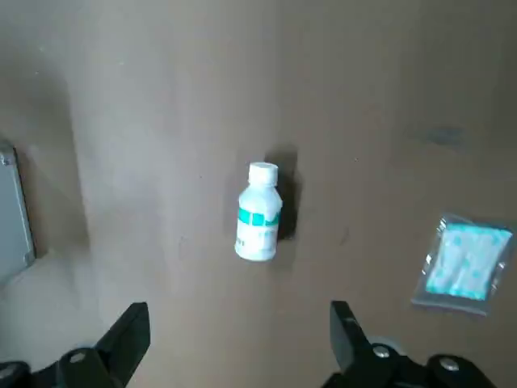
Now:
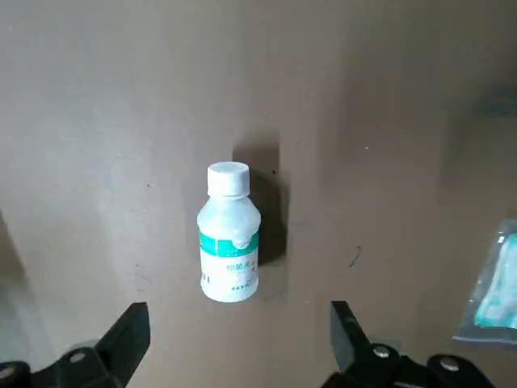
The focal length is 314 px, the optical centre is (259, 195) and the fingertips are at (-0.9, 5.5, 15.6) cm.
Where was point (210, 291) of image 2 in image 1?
[241, 252]
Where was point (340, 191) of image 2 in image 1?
[338, 188]
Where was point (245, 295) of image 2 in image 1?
[267, 256]
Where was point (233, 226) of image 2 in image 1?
[265, 205]
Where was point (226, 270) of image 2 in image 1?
[257, 235]
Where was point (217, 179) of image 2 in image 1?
[258, 171]
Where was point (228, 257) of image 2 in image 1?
[259, 226]
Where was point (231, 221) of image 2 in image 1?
[264, 201]
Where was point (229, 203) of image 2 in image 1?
[263, 189]
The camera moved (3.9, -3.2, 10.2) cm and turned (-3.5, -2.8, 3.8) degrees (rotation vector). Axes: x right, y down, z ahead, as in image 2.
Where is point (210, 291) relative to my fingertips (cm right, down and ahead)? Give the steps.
Match in image 1: (241, 252)
Lens distortion: small
With the camera's turn undone = (241, 252) rotated by (3.5, 2.8, -3.8) degrees = (260, 233)
Shift in y = 233 − 291 = -58 px
Pixels from centre = 233 − 195 = 38 px
Depth = (focal length × move down − pixels from centre × move ahead) ÷ shift = (314 × (-3.2) − 38 × 10.2) ÷ (-58) = (-1004.8 − 387.6) ÷ (-58) = -1392.4 ÷ (-58) = 24.0 cm
Right of the camera = (x − centre x) × depth ÷ focal length = (210 − 259) × 24.0 ÷ 314 = -3.7 cm
Down from the camera = (y − centre y) × depth ÷ focal length = (291 − 195) × 24.0 ÷ 314 = 7.3 cm
From the fingertips = (right, down, depth) − fingertips = (-3.7, 7.3, 24.0) − (-0.9, 5.5, 15.6) = (-2.8, 1.8, 8.4) cm
Between the fingers? no
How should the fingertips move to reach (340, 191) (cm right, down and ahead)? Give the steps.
Match in image 1: (338, 188)
Lens distortion: small
With the camera's turn undone = (338, 188) rotated by (3.5, 2.8, -3.8) degrees = (354, 163)
Shift in y = 163 − 191 = -28 px
Pixels from centre = 163 − 195 = -32 px
Depth = (focal length × move down − pixels from centre × move ahead) ÷ shift = (314 × (-3.2) − (-32) × 10.2) ÷ (-28) = (-1004.8 − (-326.4)) ÷ (-28) = -678.4 ÷ (-28) = 24.2 cm
Right of the camera = (x − centre x) × depth ÷ focal length = (340 − 259) × 24.2 ÷ 314 = 6.2 cm
Down from the camera = (y − centre y) × depth ÷ focal length = (191 − 195) × 24.2 ÷ 314 = -0.3 cm
From the fingertips = (right, down, depth) − fingertips = (6.2, -0.3, 24.2) − (-0.9, 5.5, 15.6) = (7.1, -5.8, 8.6) cm
Between the fingers? no
